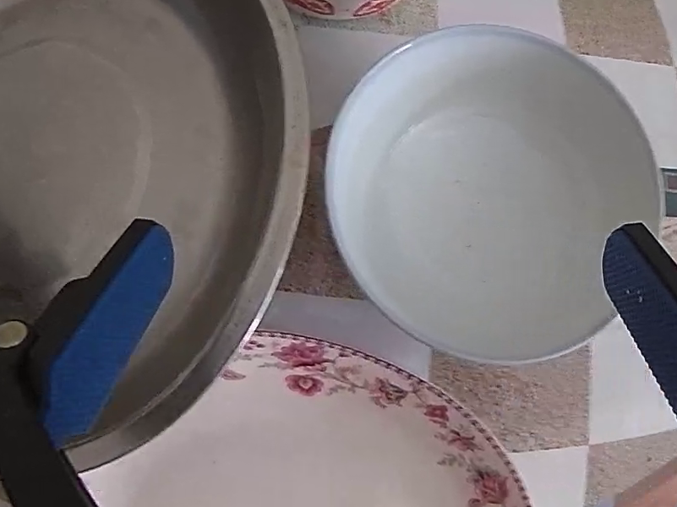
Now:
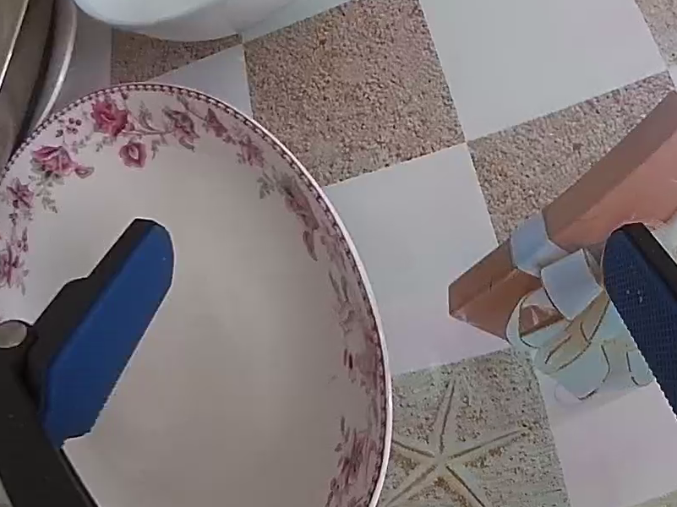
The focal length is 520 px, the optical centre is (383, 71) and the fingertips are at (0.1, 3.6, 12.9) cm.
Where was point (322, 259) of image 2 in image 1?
out of view
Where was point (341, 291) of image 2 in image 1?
out of view
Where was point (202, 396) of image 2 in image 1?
out of view
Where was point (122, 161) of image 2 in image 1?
[285, 384]
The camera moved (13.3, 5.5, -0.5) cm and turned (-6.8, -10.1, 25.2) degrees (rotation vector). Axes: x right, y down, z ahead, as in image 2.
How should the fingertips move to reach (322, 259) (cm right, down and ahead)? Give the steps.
Match in image 1: out of view, so can't triangulate
Estimated depth ≈ 13.4 cm
Right of the camera ≈ -1.6 cm
Down from the camera ≈ 5.1 cm
From the fingertips = (right, down, depth) - fingertips = (-1.6, 5.1, 13.4) - (0.1, 3.6, 12.9) = (-1.7, 1.5, 0.5) cm
Would the fingertips close on that exact spot? maybe
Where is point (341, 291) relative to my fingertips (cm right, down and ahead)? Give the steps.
Match in image 1: out of view, so can't triangulate
Estimated depth ≈ 12.8 cm
Right of the camera ≈ -1.1 cm
Down from the camera ≈ 5.8 cm
From the fingertips = (right, down, depth) - fingertips = (-1.1, 5.8, 12.8) - (0.1, 3.6, 12.9) = (-1.2, 2.2, -0.1) cm
Would the fingertips close on that exact spot? no
